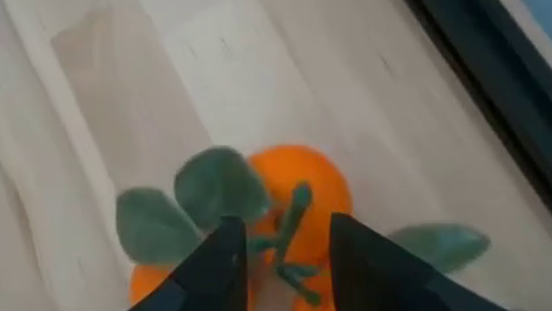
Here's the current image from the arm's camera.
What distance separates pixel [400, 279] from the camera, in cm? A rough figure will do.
7 cm

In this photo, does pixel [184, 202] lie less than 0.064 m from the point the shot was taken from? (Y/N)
N

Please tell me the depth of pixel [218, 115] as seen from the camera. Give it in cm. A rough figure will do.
19 cm

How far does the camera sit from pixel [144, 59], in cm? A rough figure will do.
20 cm

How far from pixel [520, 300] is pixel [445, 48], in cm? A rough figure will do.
10 cm

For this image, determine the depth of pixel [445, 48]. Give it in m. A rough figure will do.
0.18 m

